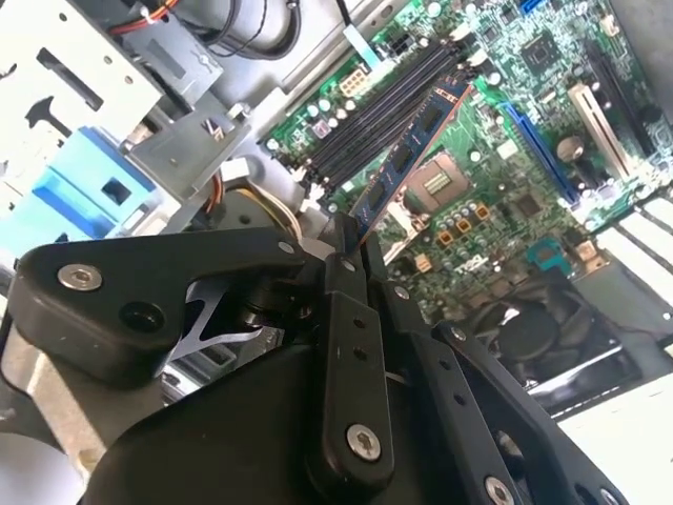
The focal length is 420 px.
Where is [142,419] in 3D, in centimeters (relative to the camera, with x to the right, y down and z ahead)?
(-3.0, 2.6, 6.5)

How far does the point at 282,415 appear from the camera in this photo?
0.070 meters

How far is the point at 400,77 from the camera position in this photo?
11.79 inches

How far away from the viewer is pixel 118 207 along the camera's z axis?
0.631ft

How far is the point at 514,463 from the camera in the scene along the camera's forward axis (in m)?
0.087

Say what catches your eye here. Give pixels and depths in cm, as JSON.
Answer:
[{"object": "ram", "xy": [411, 158], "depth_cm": 13.8}]

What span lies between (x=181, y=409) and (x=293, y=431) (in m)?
0.018

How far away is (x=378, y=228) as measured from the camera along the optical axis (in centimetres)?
36.6

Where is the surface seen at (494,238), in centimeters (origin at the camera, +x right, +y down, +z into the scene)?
(14.1, -1.2, 36.7)

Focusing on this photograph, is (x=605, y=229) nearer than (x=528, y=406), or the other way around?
(x=528, y=406)

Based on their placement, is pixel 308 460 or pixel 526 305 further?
pixel 526 305

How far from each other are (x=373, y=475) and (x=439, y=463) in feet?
0.055

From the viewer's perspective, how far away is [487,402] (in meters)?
0.098

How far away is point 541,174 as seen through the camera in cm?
33.7

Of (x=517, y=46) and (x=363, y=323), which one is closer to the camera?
(x=363, y=323)

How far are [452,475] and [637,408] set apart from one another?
9.60 inches

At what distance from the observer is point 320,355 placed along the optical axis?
8.1cm
